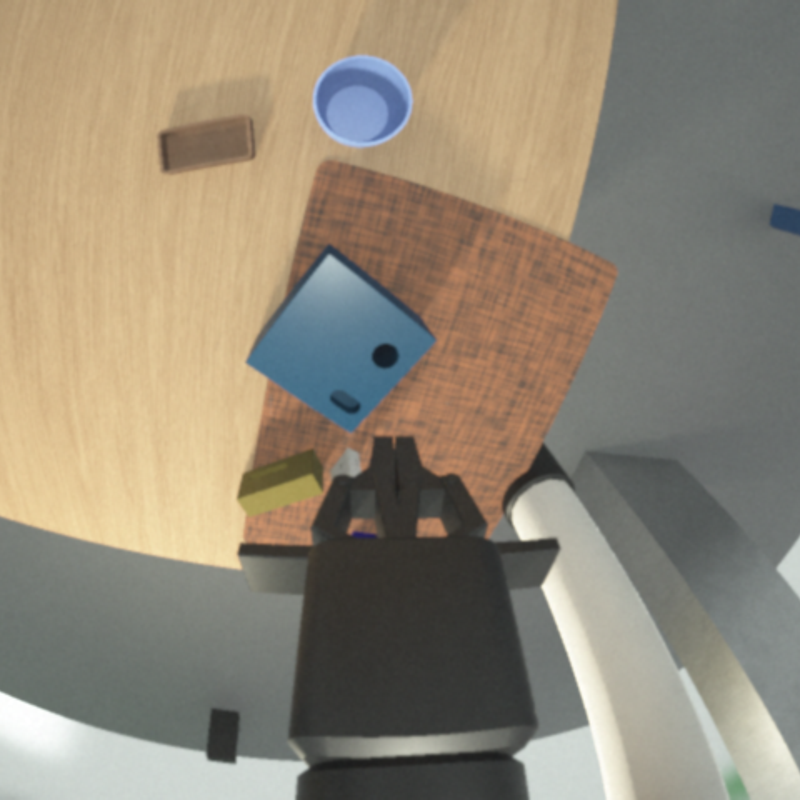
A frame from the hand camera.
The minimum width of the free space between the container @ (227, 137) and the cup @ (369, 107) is 2in.
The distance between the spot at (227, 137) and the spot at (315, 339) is 7in.
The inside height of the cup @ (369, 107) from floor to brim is 2in.
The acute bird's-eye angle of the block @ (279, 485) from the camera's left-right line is 18°.
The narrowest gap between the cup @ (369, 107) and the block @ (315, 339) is 3in.
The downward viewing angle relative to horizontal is 61°.
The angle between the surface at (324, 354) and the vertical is 90°.
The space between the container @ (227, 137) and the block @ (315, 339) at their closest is 4in.
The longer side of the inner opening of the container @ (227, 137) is 3in.
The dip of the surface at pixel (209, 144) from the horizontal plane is 0°.
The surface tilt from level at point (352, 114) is 0°.
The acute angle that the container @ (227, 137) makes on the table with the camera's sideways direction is 1°.
